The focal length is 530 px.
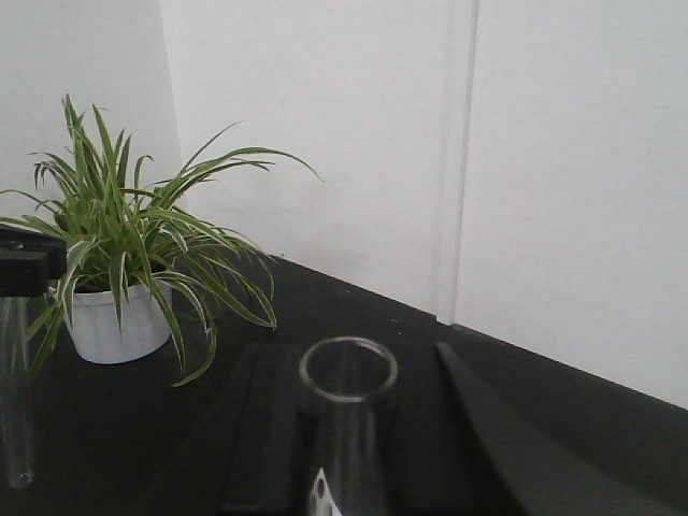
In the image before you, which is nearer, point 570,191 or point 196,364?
point 570,191

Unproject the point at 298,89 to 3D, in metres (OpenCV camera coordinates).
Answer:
(-0.085, -0.274, 0.966)

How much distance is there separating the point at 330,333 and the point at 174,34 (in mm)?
740

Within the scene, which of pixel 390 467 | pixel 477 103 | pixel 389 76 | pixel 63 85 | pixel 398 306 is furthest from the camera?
pixel 63 85

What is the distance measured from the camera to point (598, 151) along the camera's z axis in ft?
2.22

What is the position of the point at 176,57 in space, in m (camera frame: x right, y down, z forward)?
(-0.367, -0.400, 1.166)

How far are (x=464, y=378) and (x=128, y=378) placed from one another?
2.471 feet

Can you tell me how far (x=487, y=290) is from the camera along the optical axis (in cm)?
84.2

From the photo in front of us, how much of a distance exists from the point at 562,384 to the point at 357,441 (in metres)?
0.75

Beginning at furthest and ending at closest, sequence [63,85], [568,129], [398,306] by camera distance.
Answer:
1. [63,85]
2. [398,306]
3. [568,129]

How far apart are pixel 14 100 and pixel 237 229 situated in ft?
1.60

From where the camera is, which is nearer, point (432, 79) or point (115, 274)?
point (115, 274)

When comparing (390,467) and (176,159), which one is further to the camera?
(176,159)

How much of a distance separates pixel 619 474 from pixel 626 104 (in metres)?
0.43

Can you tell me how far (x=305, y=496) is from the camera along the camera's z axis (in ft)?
0.26

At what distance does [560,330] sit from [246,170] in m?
0.69

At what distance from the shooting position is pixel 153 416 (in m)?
0.68

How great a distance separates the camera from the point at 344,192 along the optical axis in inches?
38.17

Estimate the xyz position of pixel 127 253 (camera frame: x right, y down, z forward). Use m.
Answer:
(-0.292, 0.016, 0.717)

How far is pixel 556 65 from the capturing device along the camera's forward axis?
680 millimetres

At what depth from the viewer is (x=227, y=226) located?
4.054 ft

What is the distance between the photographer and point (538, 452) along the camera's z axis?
7.7cm

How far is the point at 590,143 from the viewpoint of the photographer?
681 mm
